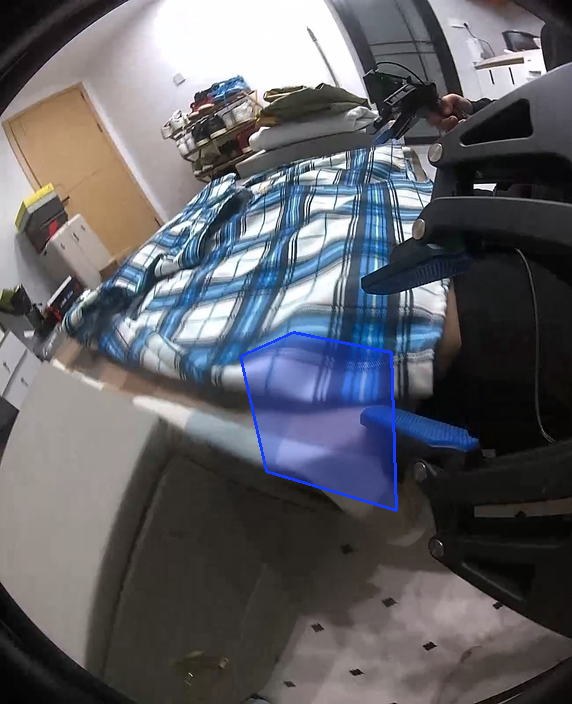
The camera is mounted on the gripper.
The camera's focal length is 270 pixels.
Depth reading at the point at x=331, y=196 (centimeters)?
31.1cm

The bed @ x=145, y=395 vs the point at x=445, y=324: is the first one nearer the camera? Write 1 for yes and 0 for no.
0

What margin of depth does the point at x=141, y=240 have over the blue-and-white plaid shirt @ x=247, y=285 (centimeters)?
160.5cm

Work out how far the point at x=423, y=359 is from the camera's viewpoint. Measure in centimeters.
13.4cm

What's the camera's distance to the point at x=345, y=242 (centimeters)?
21.1cm

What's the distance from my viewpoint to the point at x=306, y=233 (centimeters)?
25.7cm

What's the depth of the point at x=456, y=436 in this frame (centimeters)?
7.0cm

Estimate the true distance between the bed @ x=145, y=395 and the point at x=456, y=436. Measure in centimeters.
22.3cm

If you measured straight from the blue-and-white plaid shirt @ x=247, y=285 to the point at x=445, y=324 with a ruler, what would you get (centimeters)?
17.7cm

